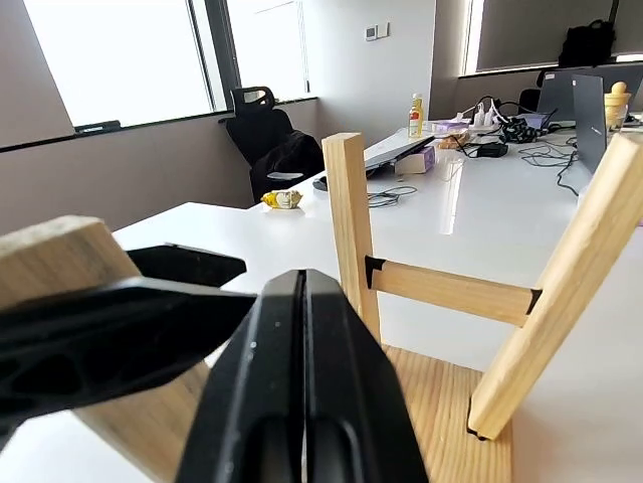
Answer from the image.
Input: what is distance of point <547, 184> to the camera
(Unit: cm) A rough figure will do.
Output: 75 cm
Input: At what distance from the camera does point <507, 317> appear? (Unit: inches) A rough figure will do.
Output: 8 in
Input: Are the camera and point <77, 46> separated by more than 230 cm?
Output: nope
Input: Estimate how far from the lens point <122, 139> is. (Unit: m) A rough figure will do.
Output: 1.27 m
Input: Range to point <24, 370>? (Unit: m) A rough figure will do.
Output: 0.06 m
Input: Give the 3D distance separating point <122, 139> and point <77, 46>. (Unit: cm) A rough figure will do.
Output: 41 cm
